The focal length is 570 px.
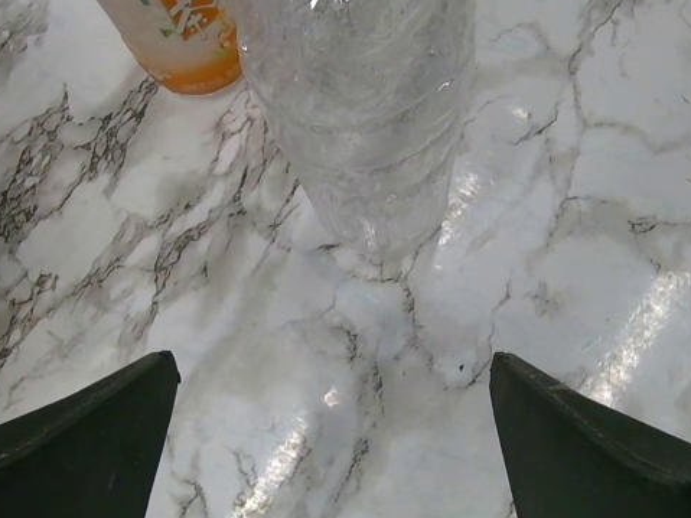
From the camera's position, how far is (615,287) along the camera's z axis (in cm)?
26.6

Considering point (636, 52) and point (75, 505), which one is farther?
point (636, 52)

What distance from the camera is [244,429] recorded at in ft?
0.88

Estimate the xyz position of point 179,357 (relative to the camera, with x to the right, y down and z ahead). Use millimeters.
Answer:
(-82, 49, 279)

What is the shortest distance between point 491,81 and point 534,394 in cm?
22.4

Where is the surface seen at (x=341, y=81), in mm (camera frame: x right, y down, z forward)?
(-1, -39, 128)

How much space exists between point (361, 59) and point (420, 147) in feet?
0.14

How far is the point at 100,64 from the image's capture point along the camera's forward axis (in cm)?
32.6

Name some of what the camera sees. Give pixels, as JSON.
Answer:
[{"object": "clear bottle", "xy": [365, 87]}]

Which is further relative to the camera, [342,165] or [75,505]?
[342,165]

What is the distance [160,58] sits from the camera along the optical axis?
271mm

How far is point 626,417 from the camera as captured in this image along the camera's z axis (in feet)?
0.32

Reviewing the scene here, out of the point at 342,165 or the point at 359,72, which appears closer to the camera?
the point at 359,72

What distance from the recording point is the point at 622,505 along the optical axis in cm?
7.8

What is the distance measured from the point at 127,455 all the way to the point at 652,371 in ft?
0.77

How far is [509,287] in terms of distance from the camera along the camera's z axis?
27.1cm

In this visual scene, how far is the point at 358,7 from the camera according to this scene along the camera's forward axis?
0.374 feet

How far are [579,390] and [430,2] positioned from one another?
19.9 centimetres
